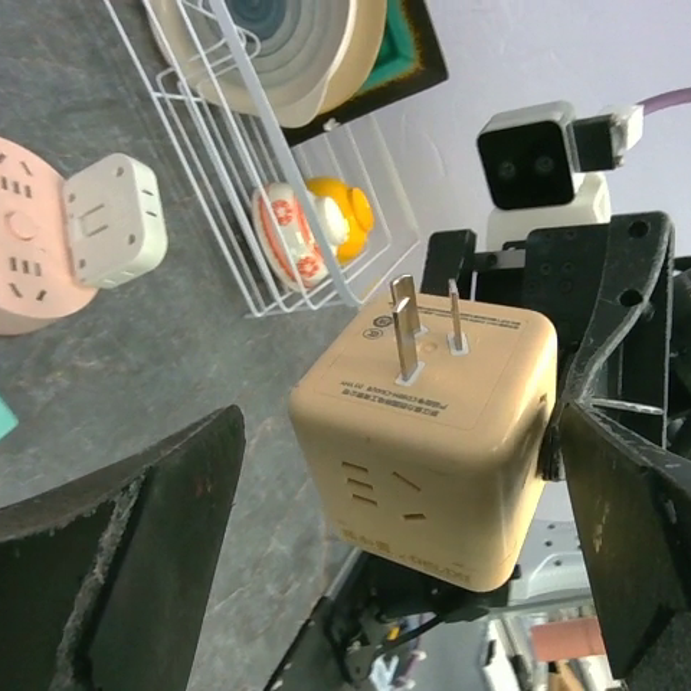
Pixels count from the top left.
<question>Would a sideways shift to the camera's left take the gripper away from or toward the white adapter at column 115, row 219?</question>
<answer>toward</answer>
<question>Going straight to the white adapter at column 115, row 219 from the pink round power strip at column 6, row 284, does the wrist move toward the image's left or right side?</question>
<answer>right</answer>
